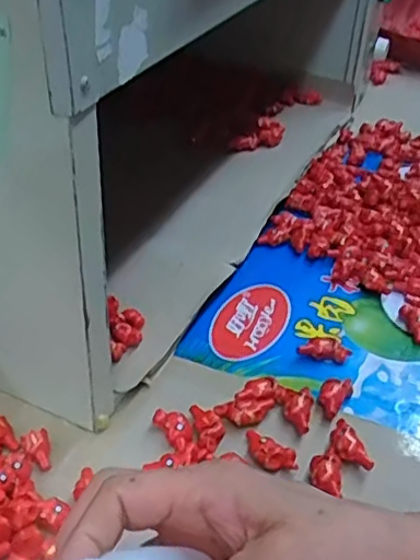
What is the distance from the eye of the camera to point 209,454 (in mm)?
400

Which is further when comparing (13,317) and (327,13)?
(327,13)

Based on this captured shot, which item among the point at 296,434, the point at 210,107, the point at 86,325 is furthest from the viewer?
the point at 210,107

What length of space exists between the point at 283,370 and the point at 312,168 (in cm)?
27.8

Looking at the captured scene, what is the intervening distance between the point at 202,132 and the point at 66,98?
0.44 m

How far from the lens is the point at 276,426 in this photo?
0.43 meters

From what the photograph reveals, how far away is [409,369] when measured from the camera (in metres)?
0.48

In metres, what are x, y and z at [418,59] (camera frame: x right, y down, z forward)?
(0.320, -0.338, 1.038)

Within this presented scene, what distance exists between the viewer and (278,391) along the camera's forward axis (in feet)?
1.45

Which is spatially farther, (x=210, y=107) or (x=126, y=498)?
(x=210, y=107)

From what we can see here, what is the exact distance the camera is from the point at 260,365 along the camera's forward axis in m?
0.48

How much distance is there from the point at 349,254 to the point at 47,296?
0.964ft

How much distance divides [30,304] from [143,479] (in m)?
0.17

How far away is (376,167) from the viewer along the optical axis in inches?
27.82

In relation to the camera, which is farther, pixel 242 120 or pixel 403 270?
pixel 242 120

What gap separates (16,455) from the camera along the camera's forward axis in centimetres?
39.7

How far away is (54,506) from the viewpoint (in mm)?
360

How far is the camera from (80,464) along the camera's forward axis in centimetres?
40.8

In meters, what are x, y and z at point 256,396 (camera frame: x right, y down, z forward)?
(0.030, 0.077, 0.435)

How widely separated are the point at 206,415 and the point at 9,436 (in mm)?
125

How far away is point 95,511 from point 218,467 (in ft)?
0.16

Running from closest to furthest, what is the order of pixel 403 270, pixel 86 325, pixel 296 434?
pixel 86 325 < pixel 296 434 < pixel 403 270

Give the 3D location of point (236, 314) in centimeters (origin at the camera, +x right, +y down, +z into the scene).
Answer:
(2.1, 2.7, 52.4)
